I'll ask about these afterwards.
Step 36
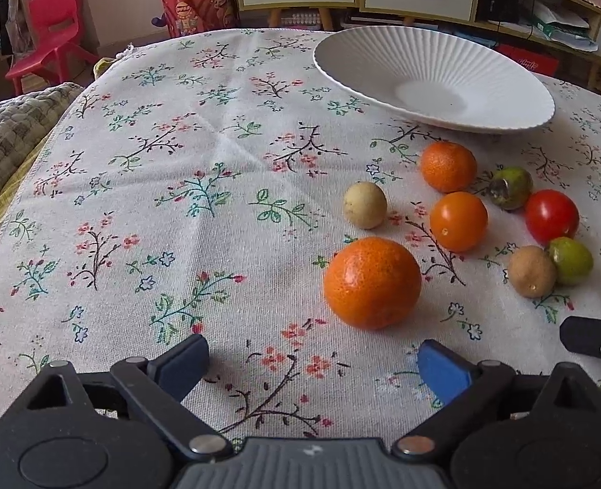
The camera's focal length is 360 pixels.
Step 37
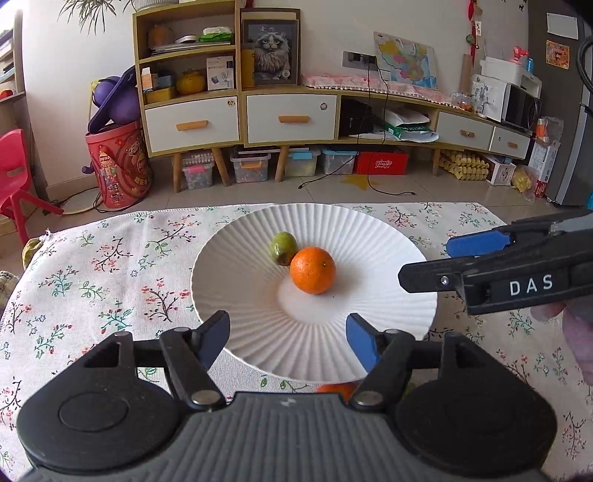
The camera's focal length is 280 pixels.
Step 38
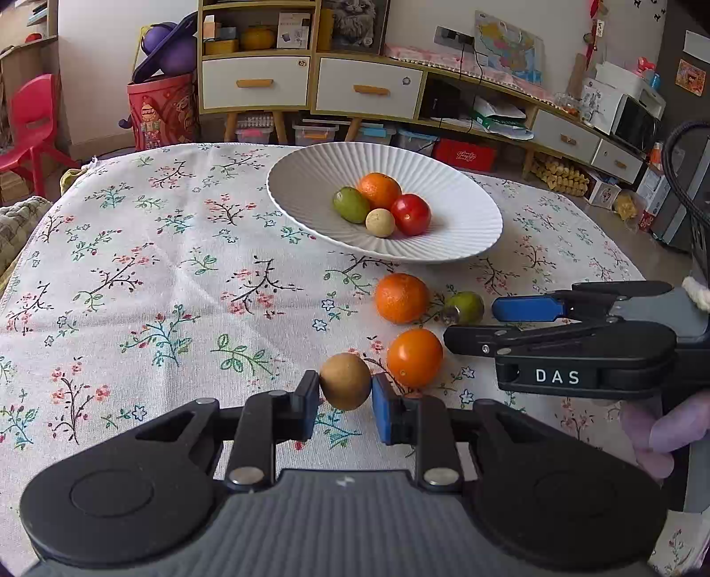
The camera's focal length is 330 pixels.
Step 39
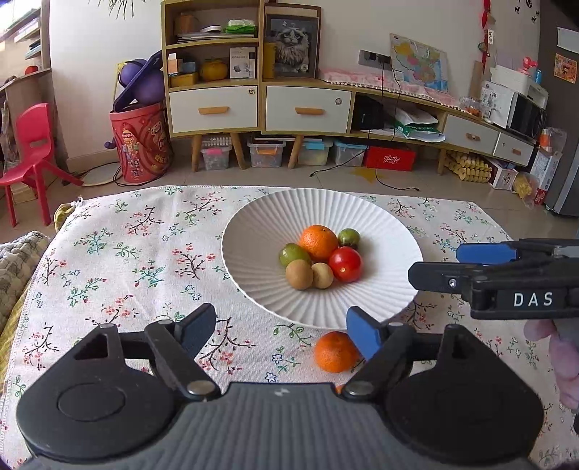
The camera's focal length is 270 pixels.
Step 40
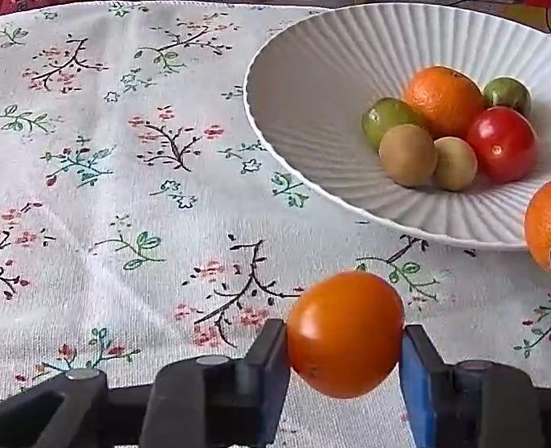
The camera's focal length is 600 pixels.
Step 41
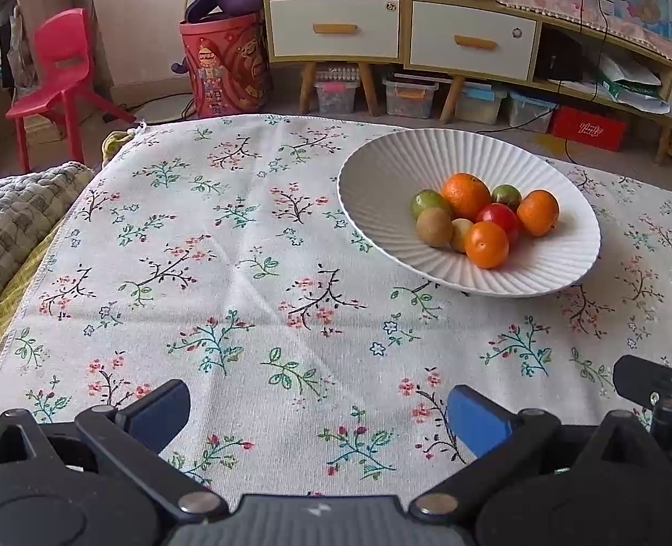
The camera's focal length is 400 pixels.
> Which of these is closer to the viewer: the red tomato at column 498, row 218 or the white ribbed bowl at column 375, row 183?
the red tomato
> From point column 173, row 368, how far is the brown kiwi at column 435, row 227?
20.1 cm
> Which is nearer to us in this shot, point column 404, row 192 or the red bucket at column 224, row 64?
point column 404, row 192
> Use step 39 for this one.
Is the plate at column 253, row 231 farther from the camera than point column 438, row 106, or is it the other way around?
point column 438, row 106
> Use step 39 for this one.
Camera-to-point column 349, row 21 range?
95.4 cm
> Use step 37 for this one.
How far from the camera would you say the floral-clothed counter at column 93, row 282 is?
25.7 cm
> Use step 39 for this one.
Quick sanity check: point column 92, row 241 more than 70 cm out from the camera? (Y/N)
N
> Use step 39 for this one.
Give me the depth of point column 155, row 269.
28.2 cm
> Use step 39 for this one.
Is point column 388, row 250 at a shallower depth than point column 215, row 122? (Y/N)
Y
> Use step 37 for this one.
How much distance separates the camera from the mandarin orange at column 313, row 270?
24.1 cm
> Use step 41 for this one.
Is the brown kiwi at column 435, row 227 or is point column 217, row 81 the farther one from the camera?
point column 217, row 81
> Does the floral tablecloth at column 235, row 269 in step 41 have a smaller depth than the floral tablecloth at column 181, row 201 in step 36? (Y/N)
N
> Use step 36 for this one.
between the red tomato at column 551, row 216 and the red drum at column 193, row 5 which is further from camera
the red drum
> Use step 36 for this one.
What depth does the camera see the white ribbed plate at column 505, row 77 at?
27.7 cm
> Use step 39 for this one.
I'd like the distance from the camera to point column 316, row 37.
99.8 cm
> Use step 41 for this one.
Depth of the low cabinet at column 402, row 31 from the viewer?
98.3 cm
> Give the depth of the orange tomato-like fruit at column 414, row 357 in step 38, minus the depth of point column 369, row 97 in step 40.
-14.1 cm
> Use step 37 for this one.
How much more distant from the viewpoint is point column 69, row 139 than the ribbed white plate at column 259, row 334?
80.8 cm
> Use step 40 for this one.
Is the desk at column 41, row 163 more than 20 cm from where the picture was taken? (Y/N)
Y
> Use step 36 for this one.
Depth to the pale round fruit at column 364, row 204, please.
18.8 cm
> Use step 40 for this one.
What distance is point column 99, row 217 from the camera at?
27.2 cm
